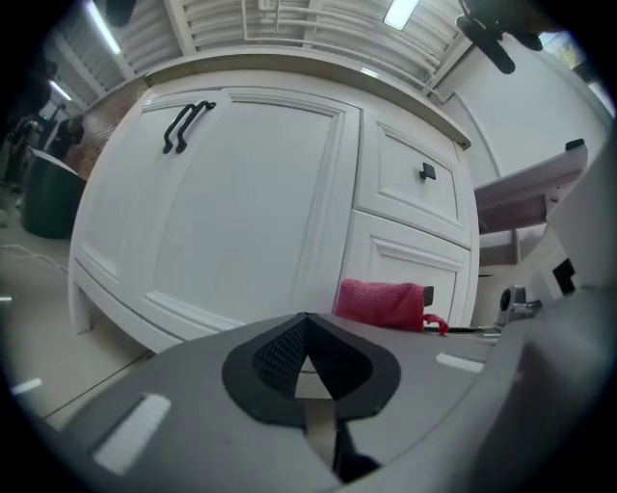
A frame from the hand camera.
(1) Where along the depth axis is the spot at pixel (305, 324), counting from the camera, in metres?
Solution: Around 0.100 m
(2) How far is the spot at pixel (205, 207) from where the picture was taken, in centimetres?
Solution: Around 16.3 cm
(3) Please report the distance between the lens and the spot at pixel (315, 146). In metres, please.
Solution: Around 0.190 m
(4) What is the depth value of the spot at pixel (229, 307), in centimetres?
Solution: Around 15.4 cm
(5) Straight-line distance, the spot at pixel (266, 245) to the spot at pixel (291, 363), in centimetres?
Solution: Around 12.3 cm
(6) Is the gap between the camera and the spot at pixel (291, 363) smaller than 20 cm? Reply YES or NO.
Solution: YES
